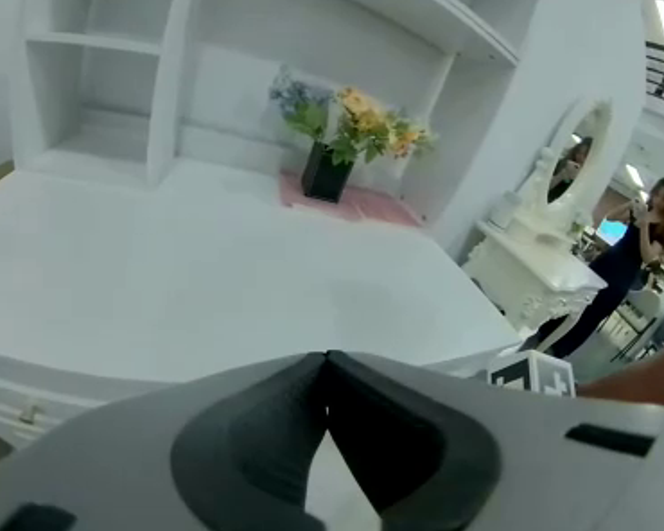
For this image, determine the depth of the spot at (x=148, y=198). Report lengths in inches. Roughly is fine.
17 in
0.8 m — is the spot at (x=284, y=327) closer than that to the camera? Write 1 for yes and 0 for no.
1
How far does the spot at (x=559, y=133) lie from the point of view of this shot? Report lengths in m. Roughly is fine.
0.97 m
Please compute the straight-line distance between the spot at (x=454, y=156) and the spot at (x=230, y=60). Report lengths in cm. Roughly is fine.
64 cm
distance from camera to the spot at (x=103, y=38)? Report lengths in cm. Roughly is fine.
26 cm
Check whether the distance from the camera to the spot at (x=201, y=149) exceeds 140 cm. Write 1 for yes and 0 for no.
0
